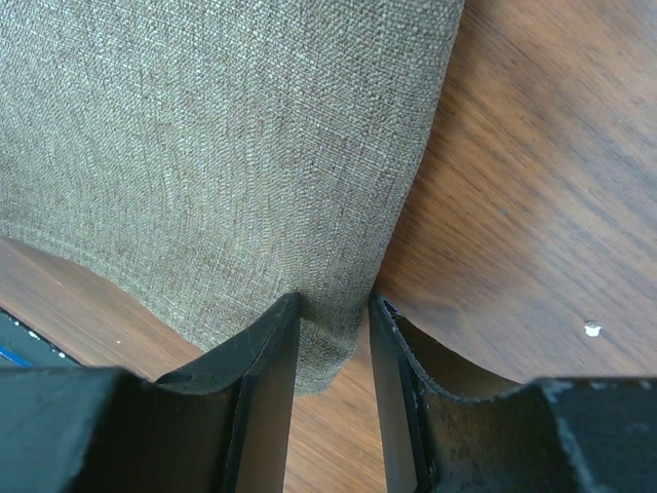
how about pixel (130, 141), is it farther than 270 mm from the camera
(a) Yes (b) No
b

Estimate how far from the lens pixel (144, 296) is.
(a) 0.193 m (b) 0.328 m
a

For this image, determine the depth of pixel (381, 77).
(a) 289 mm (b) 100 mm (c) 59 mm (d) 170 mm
b

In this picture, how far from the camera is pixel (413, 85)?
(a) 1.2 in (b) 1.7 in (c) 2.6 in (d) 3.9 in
d

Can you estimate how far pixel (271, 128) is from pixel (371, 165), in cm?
3.2 cm

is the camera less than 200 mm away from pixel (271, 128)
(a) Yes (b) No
a

